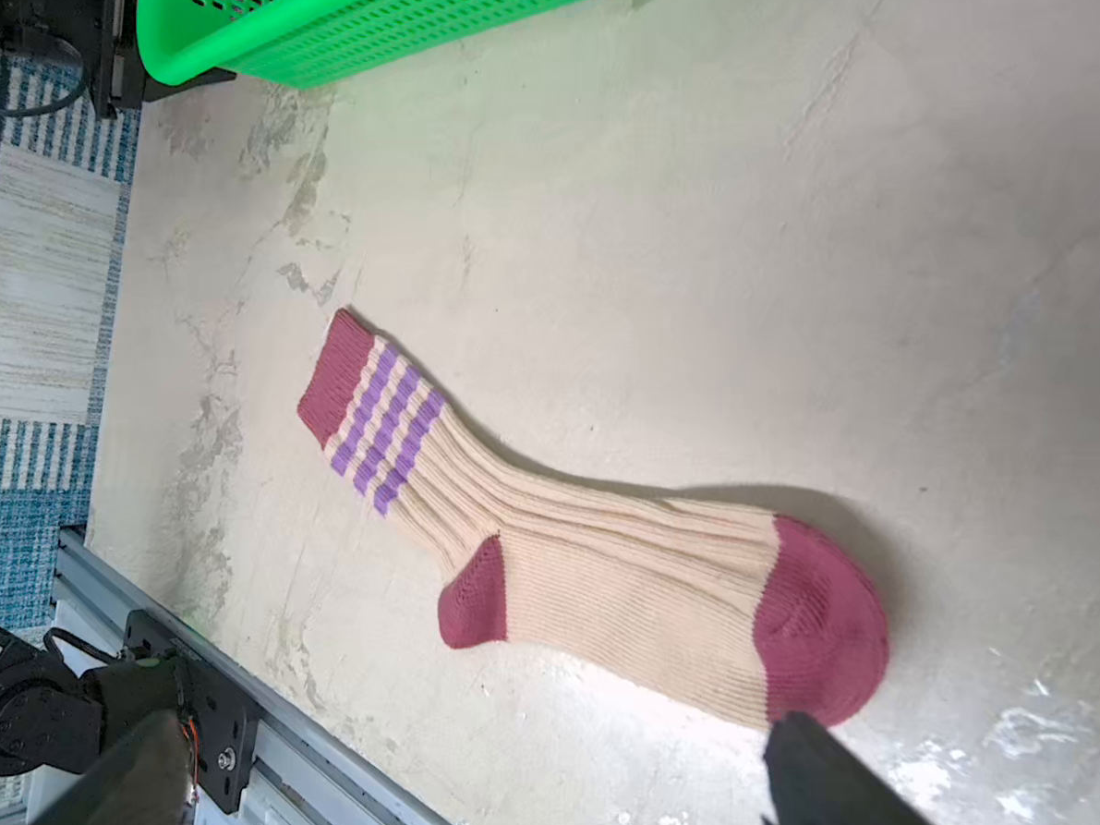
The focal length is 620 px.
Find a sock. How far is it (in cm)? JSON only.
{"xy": [710, 600], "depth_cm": 23.3}
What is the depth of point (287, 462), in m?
0.42
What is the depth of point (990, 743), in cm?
18.1
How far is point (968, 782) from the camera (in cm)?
18.4
